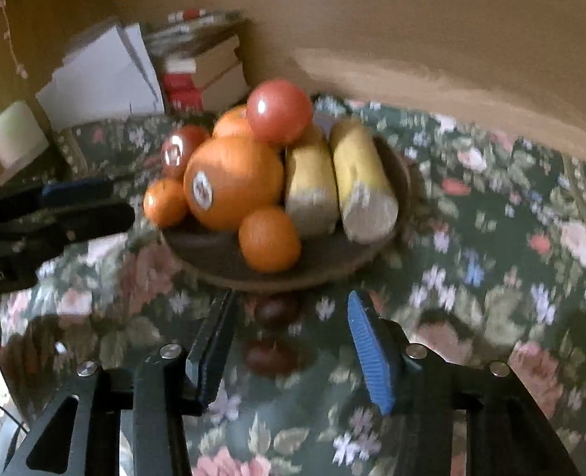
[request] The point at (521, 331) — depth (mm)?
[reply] 131 mm from the camera.
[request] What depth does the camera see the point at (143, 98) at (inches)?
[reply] Somewhere near 12 in.
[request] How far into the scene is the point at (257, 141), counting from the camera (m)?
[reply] I'd say 0.18 m.
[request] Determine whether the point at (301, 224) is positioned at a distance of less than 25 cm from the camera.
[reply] yes
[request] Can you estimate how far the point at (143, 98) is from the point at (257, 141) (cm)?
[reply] Around 25 cm, point to point.
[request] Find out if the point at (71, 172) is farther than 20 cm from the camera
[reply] yes
